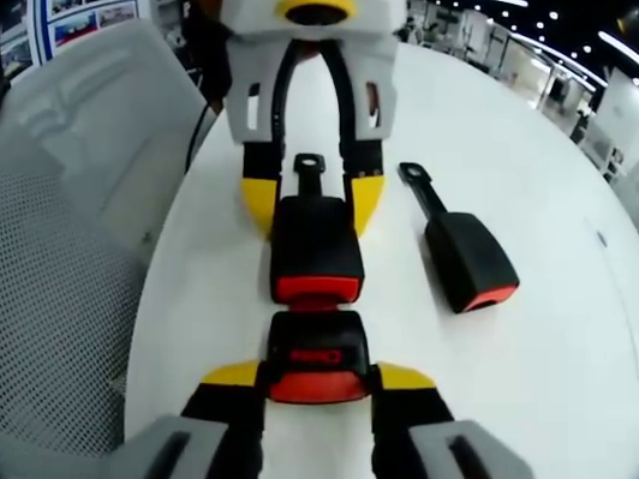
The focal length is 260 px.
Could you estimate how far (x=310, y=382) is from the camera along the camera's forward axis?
101mm

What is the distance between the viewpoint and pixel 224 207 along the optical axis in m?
0.196

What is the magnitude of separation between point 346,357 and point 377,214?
12.3 cm

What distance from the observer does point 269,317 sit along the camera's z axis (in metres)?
0.142

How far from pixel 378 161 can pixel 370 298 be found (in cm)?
8.4

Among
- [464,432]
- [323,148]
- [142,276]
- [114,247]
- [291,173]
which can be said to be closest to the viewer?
[464,432]

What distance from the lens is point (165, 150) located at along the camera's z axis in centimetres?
21.9

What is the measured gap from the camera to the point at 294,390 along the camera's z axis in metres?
0.100

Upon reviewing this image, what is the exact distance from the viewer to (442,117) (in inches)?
14.10

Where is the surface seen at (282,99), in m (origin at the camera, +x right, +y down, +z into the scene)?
(-0.020, -0.081, 0.129)

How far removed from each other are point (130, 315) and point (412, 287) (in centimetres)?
20.9

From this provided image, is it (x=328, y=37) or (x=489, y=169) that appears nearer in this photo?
(x=328, y=37)

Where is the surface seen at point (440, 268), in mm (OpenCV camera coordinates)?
(83, 19, 160)

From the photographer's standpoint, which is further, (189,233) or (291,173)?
(291,173)

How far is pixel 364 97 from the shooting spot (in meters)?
0.124

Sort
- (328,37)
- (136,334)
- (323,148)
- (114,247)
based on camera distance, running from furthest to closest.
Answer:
(323,148), (114,247), (136,334), (328,37)

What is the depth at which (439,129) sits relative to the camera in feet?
1.051

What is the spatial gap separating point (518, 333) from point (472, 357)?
0.053 metres

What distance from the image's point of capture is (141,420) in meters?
0.091

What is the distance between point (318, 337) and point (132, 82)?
0.909ft

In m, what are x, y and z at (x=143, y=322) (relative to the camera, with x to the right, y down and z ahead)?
(-0.115, 0.053, 0.131)

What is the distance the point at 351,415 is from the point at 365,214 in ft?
0.396
